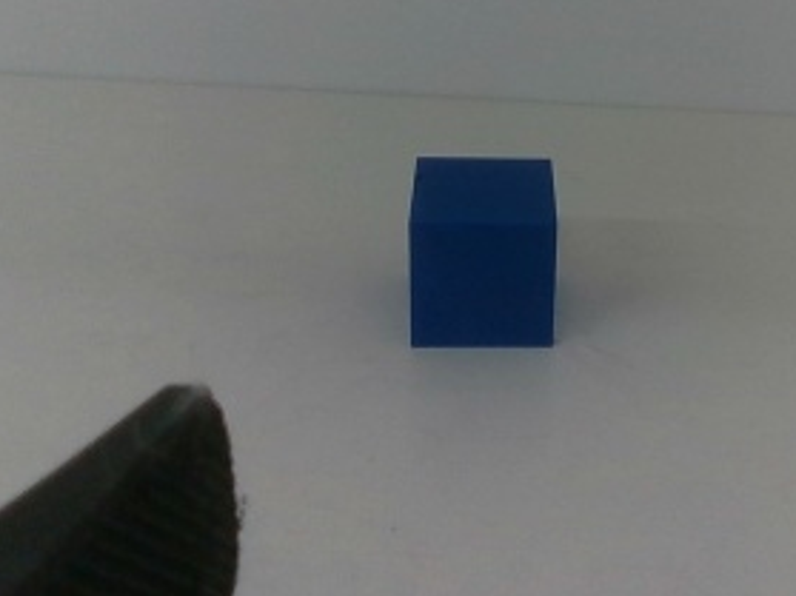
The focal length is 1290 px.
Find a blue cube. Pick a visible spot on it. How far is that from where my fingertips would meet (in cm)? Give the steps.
Where the fingertips would meet: at (622, 482), depth: about 11.9 cm
Blue cube: at (480, 255), depth: about 43.5 cm
Forward = object depth - fingertip depth = 43.5 - 11.9 = 31.6 cm
Right of the fingertips: about -2.8 cm
Down from the fingertips: about 0.9 cm
Total distance = sqrt(forward^2 + right^2 + down^2) = sqrt(31.6^2 + (-2.8)^2 + 0.9^2) = 31.7 cm
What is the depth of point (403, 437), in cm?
40.7
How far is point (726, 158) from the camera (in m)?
0.614
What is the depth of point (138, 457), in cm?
9.8
